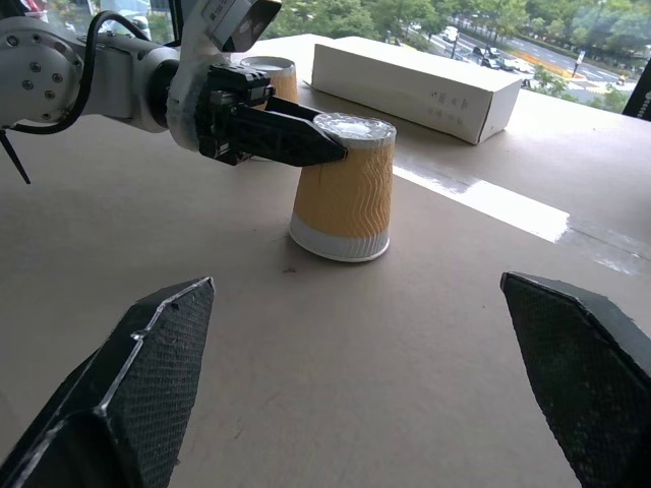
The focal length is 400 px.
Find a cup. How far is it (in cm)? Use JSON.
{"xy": [342, 203], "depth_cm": 27.2}
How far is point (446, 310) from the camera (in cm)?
24.7
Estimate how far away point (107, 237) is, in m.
0.294
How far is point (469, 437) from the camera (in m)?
0.184
